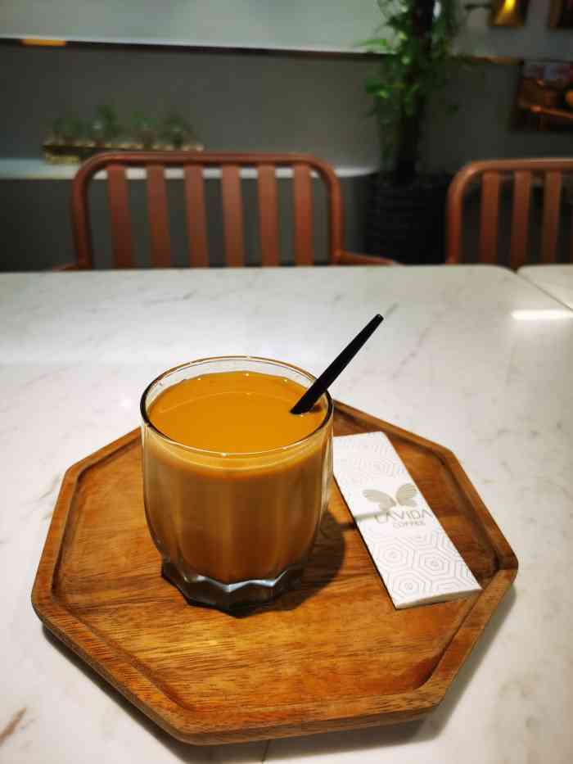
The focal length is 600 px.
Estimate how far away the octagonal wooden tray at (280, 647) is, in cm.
31.4
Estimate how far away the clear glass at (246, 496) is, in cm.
27.4
